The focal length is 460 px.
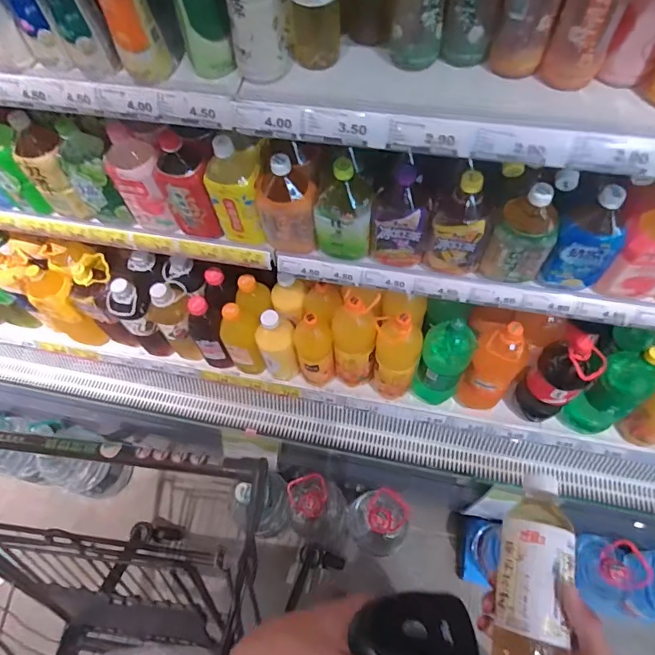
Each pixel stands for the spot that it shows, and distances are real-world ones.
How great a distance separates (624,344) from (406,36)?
2.583ft

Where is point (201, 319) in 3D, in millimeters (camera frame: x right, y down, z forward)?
(-285, -18, 1045)

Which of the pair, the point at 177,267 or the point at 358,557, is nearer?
the point at 177,267

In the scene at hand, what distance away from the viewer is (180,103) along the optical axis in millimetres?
611

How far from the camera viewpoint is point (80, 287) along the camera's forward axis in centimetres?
102.4

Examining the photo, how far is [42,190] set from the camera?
862 mm

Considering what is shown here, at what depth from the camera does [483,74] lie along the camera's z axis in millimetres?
596

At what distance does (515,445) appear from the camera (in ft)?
3.541

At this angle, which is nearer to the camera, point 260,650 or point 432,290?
point 260,650

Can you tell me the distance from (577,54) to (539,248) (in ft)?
0.867

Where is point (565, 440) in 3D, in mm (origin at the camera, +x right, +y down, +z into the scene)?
(545, 259, 1058)

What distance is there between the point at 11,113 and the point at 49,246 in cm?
37.8

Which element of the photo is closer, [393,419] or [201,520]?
[393,419]

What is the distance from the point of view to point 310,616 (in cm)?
36.8

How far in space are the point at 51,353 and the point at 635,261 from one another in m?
1.334

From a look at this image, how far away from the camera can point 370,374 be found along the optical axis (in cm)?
109.3

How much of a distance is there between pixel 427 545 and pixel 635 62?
1.212 m

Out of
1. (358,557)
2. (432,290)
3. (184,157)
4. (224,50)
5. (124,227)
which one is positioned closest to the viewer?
(224,50)

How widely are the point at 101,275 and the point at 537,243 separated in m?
0.891

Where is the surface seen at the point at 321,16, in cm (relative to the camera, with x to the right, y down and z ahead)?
(-0.7, -37.7, 56.0)

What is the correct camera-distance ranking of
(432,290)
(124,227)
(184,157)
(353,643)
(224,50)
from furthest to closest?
(124,227) > (432,290) > (184,157) > (224,50) > (353,643)

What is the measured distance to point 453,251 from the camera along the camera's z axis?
760 mm

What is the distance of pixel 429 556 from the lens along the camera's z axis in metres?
1.306
